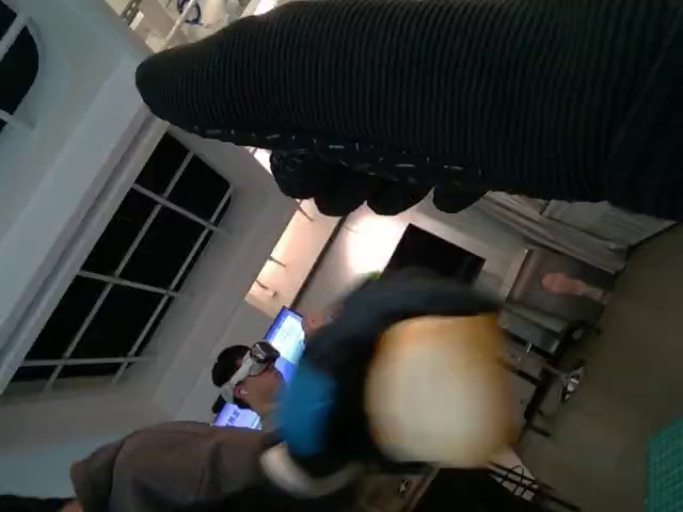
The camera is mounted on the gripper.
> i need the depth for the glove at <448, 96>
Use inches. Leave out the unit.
2.4
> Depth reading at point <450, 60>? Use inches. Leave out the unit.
2.3
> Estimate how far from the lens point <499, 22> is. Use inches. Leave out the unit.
2.3
